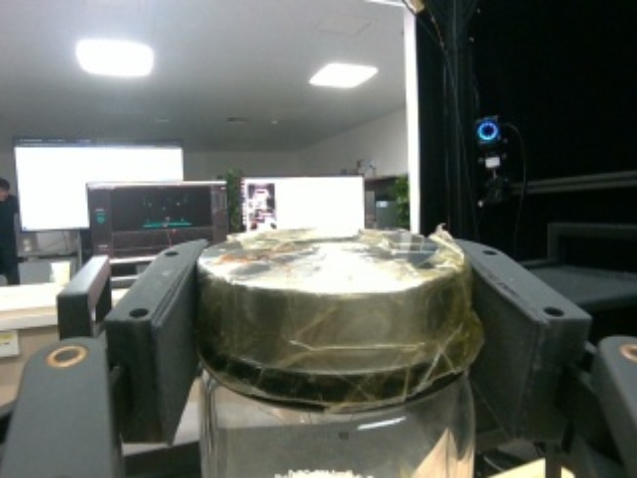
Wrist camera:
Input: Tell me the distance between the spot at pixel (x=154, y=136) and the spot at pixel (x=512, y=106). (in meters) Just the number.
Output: 4.18
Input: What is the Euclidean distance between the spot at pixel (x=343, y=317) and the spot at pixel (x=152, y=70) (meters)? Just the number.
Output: 3.72
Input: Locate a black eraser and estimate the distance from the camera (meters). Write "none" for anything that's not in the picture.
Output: none
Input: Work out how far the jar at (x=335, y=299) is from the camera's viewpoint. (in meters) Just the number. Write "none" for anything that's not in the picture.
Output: 0.07
